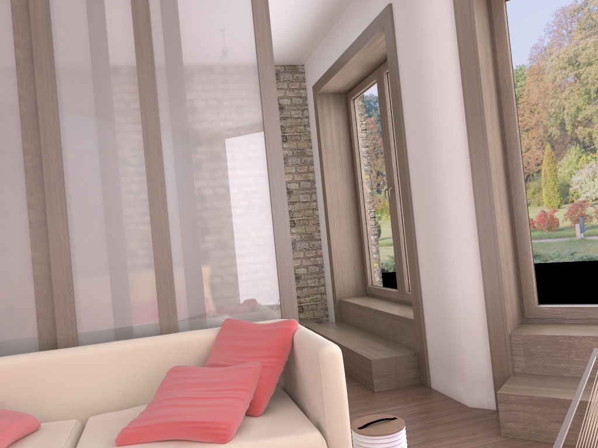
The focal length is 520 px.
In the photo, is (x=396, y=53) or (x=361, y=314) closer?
(x=396, y=53)

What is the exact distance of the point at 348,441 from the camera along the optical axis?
6.73ft

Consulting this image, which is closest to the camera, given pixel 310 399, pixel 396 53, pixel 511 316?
pixel 310 399

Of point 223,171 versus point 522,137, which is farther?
point 522,137

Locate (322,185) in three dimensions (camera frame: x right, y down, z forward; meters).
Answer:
(0.26, -0.43, 5.81)

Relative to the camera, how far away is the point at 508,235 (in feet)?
11.1

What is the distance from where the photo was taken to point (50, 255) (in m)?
2.80

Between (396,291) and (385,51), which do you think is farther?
(396,291)

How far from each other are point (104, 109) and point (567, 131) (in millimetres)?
2827

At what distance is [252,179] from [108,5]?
1281 mm

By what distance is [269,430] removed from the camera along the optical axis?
2076mm

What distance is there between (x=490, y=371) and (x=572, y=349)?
1.65 feet

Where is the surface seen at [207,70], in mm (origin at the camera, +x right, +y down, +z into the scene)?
(-536, -899, 3036)

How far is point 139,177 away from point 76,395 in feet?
3.94

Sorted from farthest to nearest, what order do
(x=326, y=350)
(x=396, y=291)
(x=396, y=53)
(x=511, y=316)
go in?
(x=396, y=291)
(x=396, y=53)
(x=511, y=316)
(x=326, y=350)

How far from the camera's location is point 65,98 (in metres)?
2.87

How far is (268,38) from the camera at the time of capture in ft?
10.3

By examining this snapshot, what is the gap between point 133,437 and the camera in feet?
6.71

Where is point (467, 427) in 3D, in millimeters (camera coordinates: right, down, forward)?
(980, 1184, 3012)

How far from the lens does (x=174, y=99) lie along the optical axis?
2979 mm

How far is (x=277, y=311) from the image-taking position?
3069 millimetres

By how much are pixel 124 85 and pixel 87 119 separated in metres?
0.28

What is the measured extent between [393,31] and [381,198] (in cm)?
177
